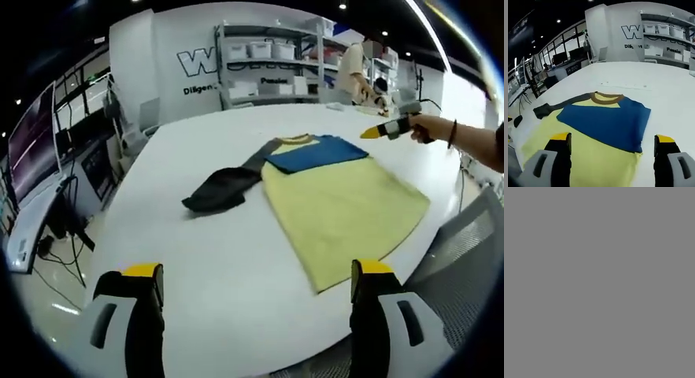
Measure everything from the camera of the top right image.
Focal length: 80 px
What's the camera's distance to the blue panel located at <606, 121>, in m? 0.223m
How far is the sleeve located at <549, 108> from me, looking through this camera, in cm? 31.6cm
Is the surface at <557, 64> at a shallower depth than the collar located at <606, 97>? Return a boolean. false
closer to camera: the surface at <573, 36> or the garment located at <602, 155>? the garment located at <602, 155>
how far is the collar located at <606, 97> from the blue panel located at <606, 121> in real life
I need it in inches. 4.5in
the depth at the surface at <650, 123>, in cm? 18.4cm
